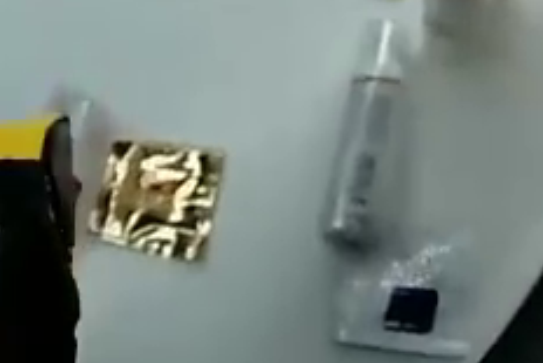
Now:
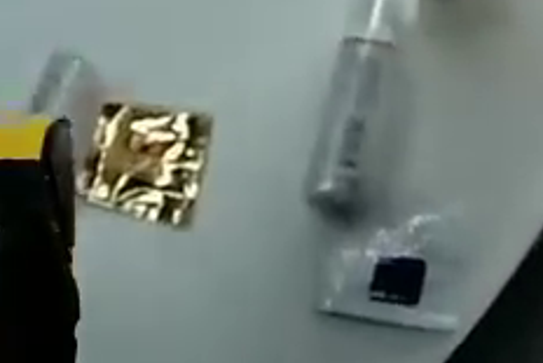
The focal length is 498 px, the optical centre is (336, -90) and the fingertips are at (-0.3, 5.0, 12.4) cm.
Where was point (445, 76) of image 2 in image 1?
[452, 109]
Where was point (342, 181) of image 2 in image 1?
[354, 218]
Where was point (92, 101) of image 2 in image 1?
[102, 141]
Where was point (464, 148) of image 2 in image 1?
[472, 181]
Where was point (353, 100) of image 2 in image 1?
[363, 137]
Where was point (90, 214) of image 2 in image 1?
[103, 250]
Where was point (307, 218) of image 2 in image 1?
[321, 253]
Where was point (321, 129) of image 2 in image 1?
[333, 167]
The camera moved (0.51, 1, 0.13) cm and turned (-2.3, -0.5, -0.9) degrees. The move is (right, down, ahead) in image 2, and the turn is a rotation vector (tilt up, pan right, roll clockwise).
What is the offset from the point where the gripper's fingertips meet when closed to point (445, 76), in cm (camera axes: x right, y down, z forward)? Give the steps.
In image 1: (452, 109)
Lens distortion: too large to triangulate
Depth ≈ 24.8 cm
Right of the camera ≈ 5.8 cm
Down from the camera ≈ 8.8 cm
Offset = (right, down, depth) − fingertips = (5.8, 8.8, 24.8) − (-0.3, 5.0, 12.4) = (6.1, 3.8, 12.4) cm
If I closed now, would that point be between the fingertips? no
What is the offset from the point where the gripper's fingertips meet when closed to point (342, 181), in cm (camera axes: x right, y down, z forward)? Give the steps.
In image 1: (354, 218)
Lens distortion: too large to triangulate
Depth ≈ 18.4 cm
Right of the camera ≈ 0.2 cm
Down from the camera ≈ 11.2 cm
Offset = (right, down, depth) − fingertips = (0.2, 11.2, 18.4) − (-0.3, 5.0, 12.4) = (0.5, 6.2, 6.0) cm
If I closed now, would that point be between the fingertips? no
